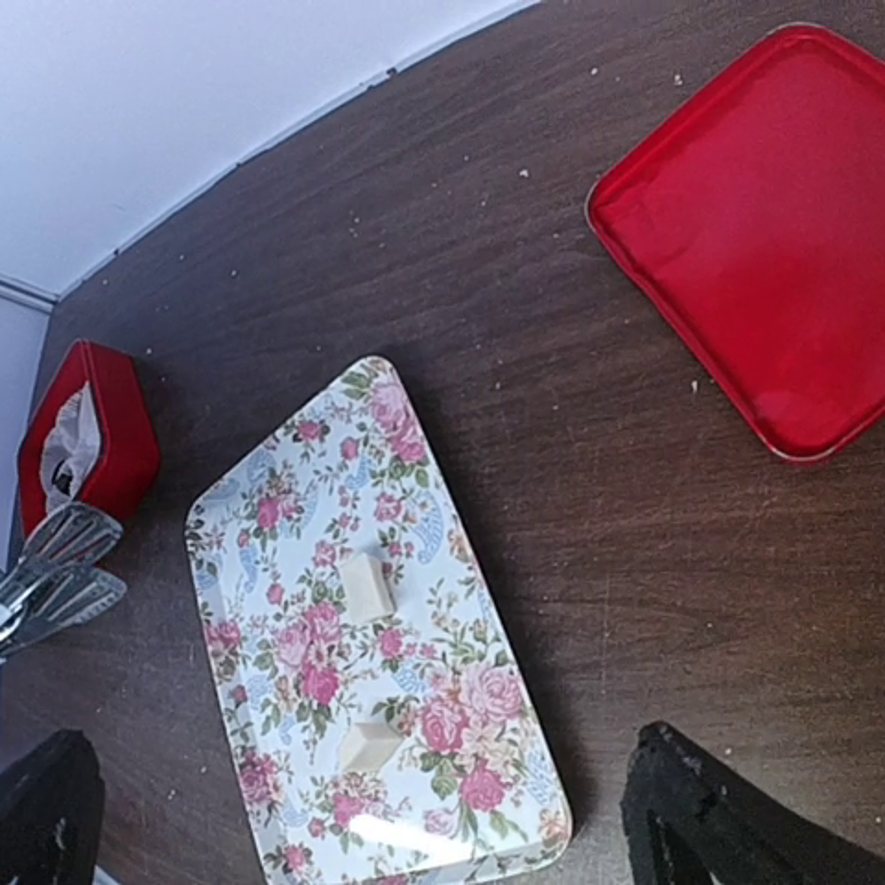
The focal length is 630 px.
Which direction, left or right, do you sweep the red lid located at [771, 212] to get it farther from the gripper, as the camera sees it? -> right
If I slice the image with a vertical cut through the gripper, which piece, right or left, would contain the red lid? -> right
